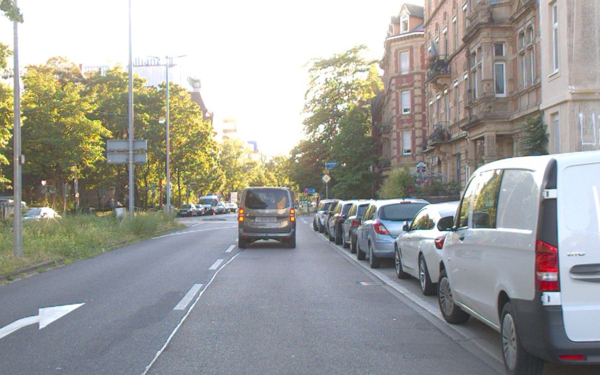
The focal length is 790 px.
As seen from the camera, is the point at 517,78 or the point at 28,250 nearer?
the point at 28,250

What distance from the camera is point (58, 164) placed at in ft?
214

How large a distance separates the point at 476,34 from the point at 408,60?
127ft

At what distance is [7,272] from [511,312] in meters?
10.4

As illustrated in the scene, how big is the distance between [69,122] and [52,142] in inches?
114

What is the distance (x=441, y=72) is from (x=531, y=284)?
1612 inches

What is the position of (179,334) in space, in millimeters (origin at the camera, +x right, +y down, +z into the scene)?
(-1360, 1587, 8872)

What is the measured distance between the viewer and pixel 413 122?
236 feet

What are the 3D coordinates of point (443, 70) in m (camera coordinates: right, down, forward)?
(8.74, -6.78, 48.08)

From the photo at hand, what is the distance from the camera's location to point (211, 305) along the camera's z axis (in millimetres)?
11340

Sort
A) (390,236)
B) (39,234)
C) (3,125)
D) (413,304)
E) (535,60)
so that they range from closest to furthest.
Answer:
(413,304), (390,236), (39,234), (535,60), (3,125)

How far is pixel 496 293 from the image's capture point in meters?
7.31

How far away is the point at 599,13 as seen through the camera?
25837 millimetres

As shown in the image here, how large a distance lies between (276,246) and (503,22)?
14.4m

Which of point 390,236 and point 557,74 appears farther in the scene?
point 557,74

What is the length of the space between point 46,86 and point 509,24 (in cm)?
4376

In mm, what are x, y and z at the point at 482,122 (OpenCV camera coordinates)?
(7613, -2572, 33029)

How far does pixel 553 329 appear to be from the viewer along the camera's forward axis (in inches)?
232

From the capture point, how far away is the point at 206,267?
17567mm

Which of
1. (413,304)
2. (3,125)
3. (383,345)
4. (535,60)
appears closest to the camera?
(383,345)

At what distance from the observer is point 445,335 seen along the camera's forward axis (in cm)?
907

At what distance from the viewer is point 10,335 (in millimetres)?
8616

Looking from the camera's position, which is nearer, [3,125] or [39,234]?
[39,234]
